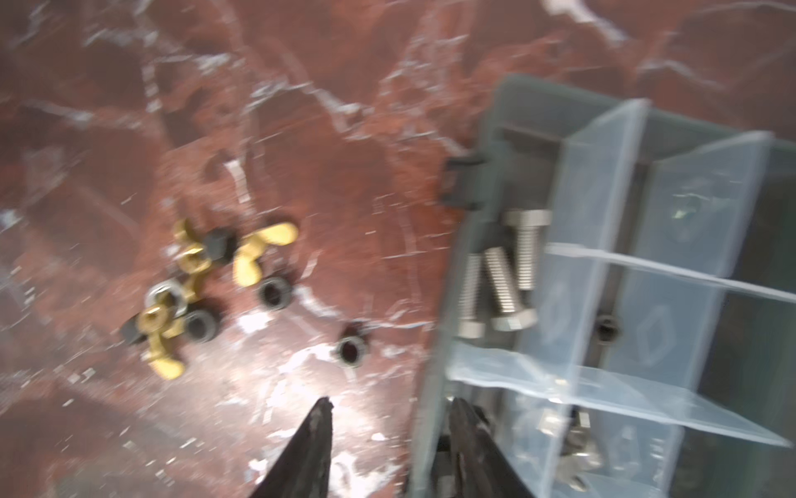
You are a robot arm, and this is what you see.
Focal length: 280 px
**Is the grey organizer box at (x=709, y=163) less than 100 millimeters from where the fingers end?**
No.

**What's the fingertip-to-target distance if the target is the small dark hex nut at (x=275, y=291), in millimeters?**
125 millimeters.

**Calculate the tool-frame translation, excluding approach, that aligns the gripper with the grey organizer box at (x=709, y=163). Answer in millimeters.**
Right 180 millimeters / up 58 millimeters.

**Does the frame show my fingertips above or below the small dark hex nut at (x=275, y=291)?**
Below.

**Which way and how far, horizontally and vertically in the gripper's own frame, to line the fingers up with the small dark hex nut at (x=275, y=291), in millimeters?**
Left 80 millimeters / down 20 millimeters.

